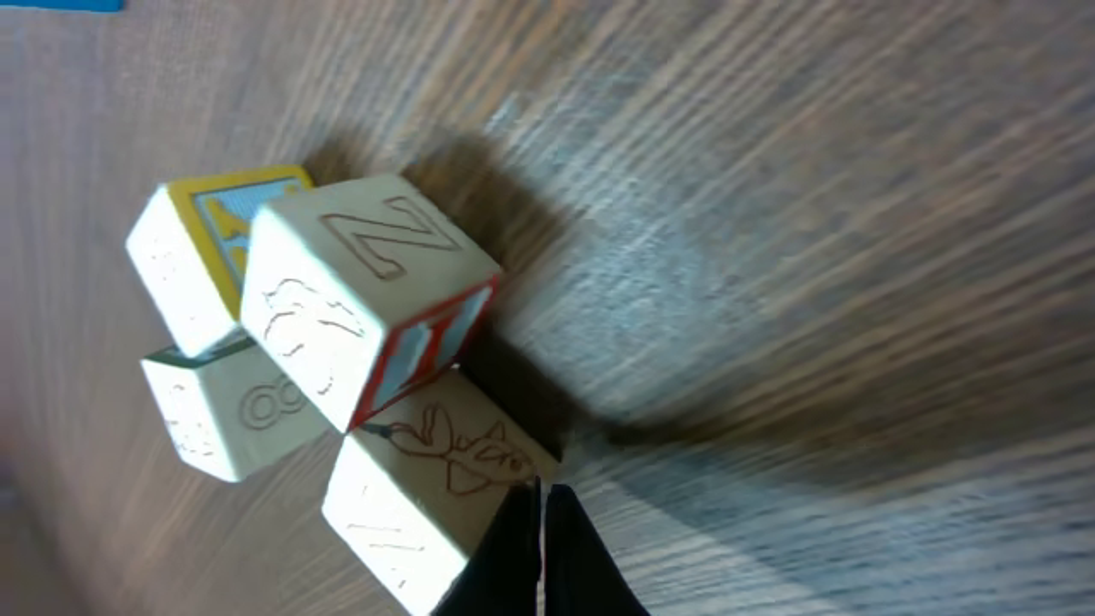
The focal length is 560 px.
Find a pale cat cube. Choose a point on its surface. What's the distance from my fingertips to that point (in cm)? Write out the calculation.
Where the fingertips would meet: at (541, 510), depth ≈ 9.5 cm
Pale cat cube: at (370, 284), depth ≈ 8.3 cm
Forward = object depth - fingertip depth = 8.3 - 9.5 = -1.2 cm
Right of the fingertips ≈ -2.6 cm
Down from the fingertips ≈ -3.8 cm
Distance = √(forward² + right² + down²) = √((-1.2)² + (-2.6)² + (-3.8)²) = 4.8 cm
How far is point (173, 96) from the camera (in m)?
0.14
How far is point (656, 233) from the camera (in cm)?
8.3
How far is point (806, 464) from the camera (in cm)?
8.3
